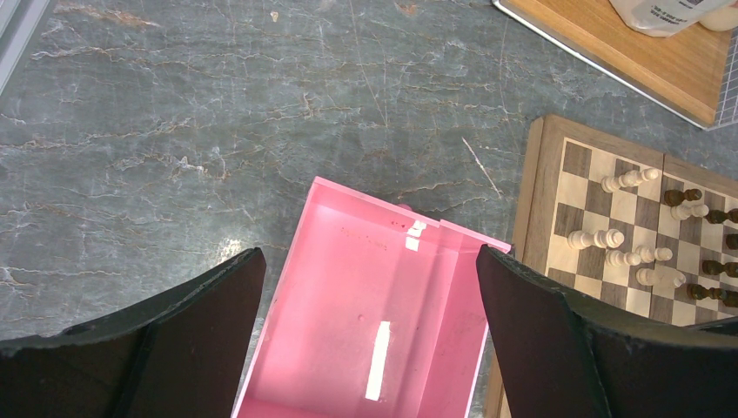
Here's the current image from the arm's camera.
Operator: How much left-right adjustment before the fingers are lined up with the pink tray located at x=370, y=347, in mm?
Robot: left 2
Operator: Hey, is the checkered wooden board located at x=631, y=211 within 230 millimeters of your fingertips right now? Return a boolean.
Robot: False
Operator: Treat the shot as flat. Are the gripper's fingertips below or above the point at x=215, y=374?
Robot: Above
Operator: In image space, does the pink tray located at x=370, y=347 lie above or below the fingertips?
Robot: Below
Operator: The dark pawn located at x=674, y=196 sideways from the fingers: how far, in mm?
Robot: right 308
